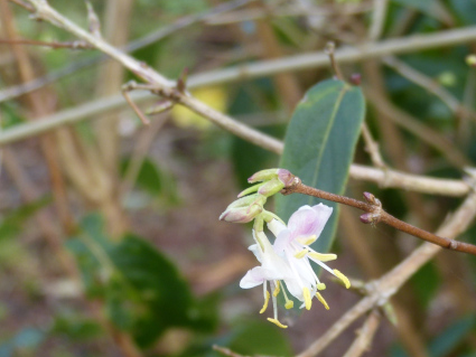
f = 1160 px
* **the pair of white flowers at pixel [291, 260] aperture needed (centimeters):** 2.0
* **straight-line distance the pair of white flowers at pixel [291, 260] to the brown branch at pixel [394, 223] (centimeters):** 2.2
